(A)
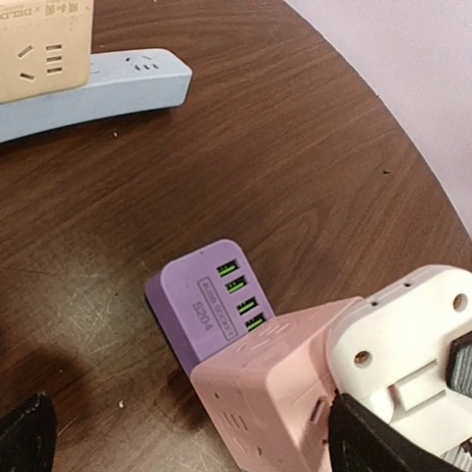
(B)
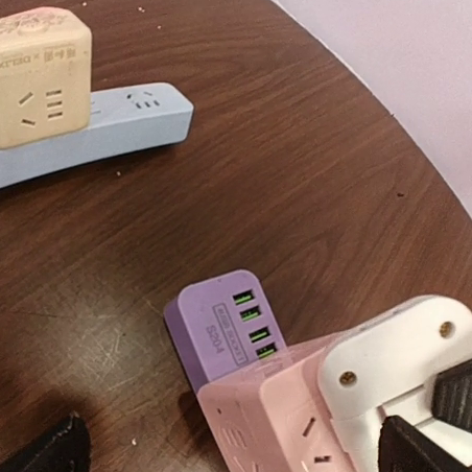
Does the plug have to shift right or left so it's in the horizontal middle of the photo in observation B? right
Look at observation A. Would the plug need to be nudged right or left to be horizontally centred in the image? right
